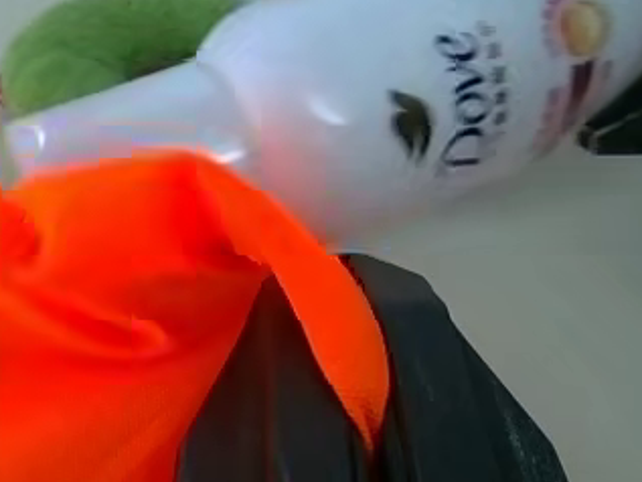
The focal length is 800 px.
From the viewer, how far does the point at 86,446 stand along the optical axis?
9.2cm

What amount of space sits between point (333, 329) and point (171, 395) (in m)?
0.033

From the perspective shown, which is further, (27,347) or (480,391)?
(27,347)

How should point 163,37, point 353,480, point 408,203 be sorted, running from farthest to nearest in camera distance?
point 163,37 → point 408,203 → point 353,480

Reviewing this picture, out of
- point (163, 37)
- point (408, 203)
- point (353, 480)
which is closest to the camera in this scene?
point (353, 480)

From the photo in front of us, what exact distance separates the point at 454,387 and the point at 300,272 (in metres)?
0.020

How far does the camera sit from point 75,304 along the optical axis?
96mm

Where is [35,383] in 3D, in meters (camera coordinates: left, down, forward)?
(0.035, 0.017, 0.095)

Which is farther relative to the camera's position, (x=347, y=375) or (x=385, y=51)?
(x=385, y=51)

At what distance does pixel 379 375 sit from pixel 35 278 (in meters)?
0.048

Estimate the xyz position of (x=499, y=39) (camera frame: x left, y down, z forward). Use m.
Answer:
(-0.028, -0.031, 0.126)

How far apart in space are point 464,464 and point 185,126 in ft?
0.186

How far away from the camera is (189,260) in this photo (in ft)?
0.326

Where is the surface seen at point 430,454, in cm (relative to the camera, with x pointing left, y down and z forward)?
(-0.8, 1.7, 6.4)

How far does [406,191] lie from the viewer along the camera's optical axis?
0.126m

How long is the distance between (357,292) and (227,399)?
1.7 cm

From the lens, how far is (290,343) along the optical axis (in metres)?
0.072

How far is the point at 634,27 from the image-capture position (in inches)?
5.28

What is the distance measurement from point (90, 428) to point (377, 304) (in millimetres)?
41

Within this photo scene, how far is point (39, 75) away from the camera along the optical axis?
0.166 meters

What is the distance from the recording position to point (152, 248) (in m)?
0.098

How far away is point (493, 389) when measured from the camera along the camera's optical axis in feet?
0.227
